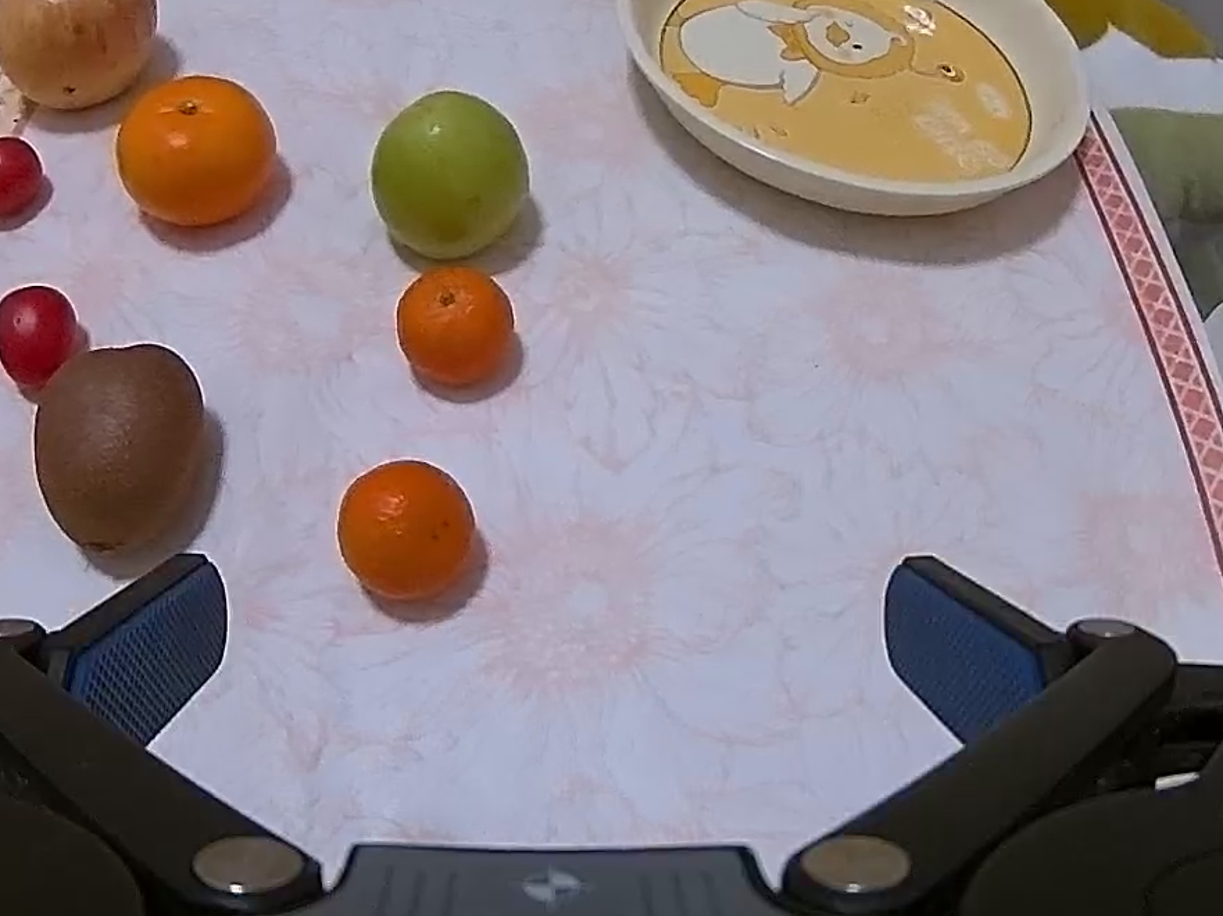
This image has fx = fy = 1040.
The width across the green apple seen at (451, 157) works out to 5 cm.
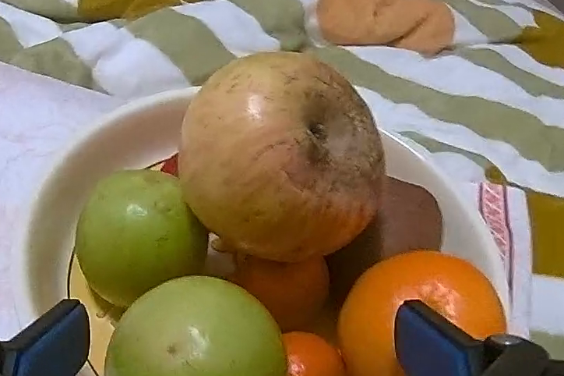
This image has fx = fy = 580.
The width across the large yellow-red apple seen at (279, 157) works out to 7 cm.
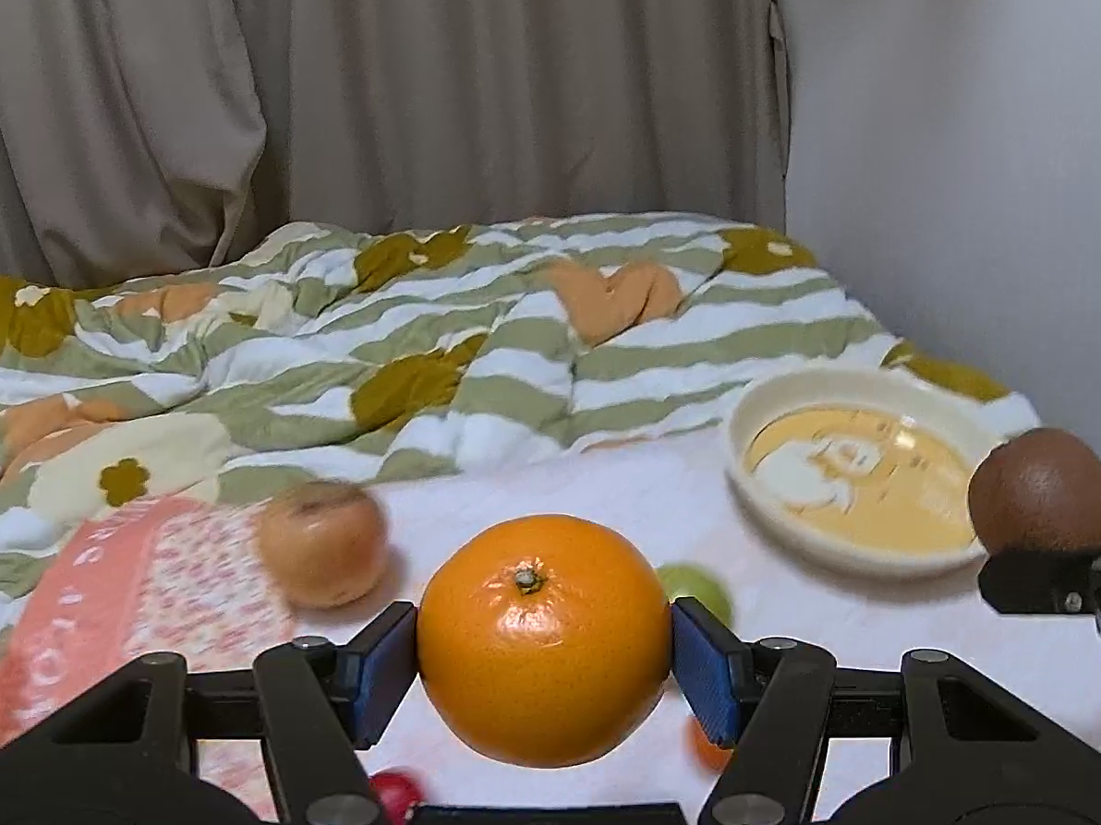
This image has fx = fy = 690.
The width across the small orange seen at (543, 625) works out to 5 cm.
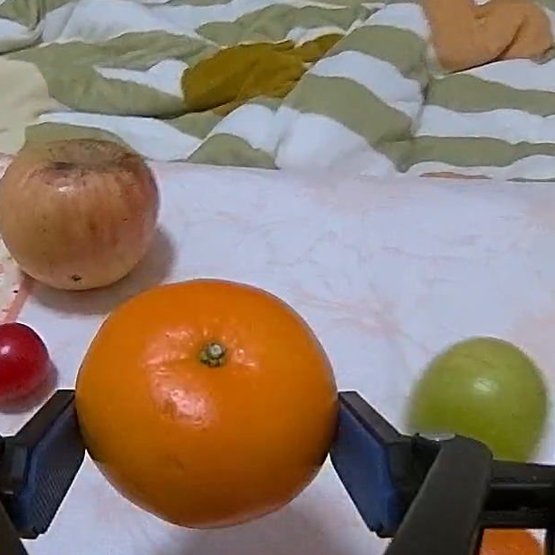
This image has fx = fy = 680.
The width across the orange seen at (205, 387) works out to 5 cm.
